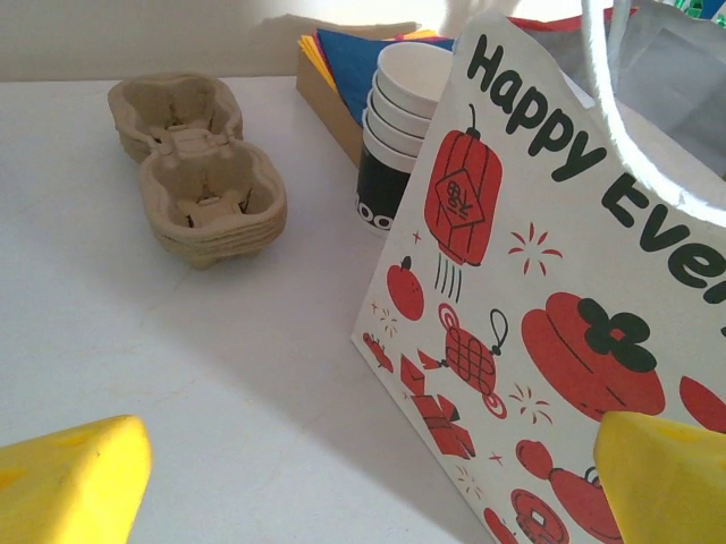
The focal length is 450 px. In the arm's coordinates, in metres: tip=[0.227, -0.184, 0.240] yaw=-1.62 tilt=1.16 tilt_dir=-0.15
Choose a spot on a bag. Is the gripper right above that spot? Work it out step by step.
Bag: pixel (546, 295)
Going straight down, the gripper lands: below the image
Offset right in the image ~ 0.080 m
Offset up in the image ~ 0.073 m
Image right, in the arm's axes = (cos(yaw), sin(yaw)) = (cos(-1.62), sin(-1.62)) = (-0.049, -0.999)
Image up, in the arm's axes = (-sin(yaw), cos(yaw)) = (0.999, -0.049)
Move = offset right * image right + offset up * image up = 0.080 * (-0.049, -0.999) + 0.073 * (0.999, -0.049) = (0.069, -0.083) m
New position = tip + move = (0.227, -0.184) + (0.069, -0.083) = (0.296, -0.267) m
Length of the move = sqrt(0.069**2 + (-0.083)**2) = 0.108 m
Lined up (within 0.02 m)? 0.108 >= 0.02, so no
